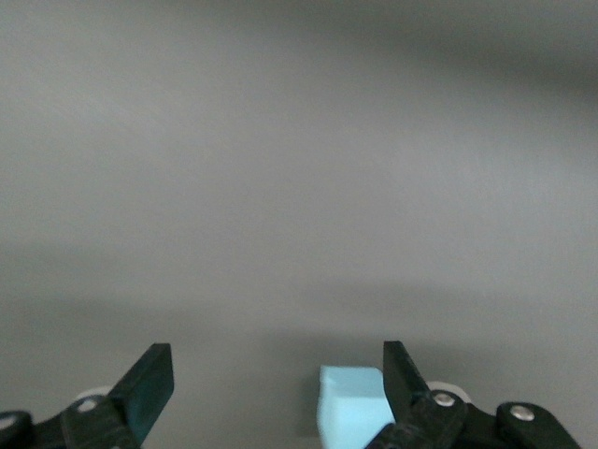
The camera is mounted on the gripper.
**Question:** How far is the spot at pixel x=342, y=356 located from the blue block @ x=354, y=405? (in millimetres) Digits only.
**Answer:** 65

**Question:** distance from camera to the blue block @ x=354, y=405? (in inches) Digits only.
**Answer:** 12.4

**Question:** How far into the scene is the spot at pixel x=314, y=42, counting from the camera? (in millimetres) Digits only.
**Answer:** 347

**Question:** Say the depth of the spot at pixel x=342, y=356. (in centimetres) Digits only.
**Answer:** 37.6

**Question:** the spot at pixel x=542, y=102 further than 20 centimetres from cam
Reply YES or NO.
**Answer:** YES.

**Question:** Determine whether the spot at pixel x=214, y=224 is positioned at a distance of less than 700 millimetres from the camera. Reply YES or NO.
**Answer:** YES.

